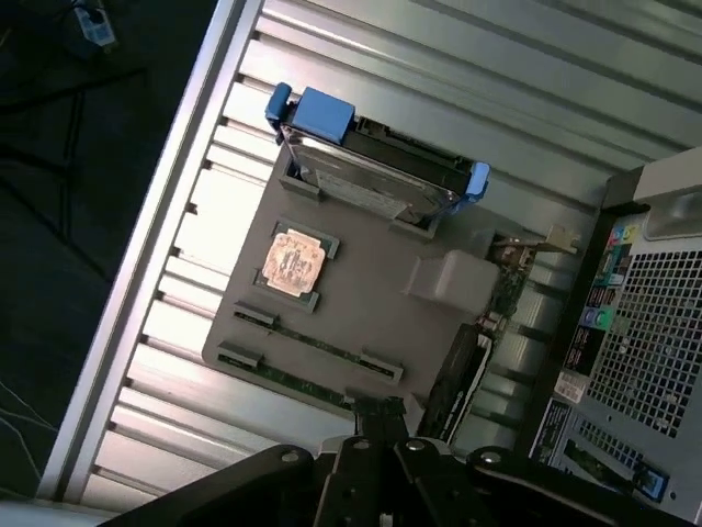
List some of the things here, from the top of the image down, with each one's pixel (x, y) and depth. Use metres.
1. hard drive: [362, 163]; 0.220 m
2. computer processor chip: [294, 260]; 0.349 m

